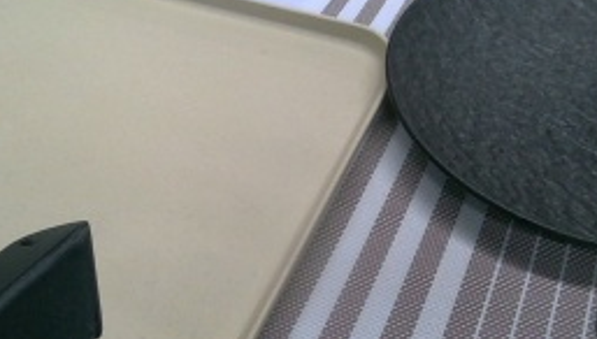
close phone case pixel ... Not in view.
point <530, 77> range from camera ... 0.28 meters.
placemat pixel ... <423, 335>
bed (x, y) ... Not in the image.
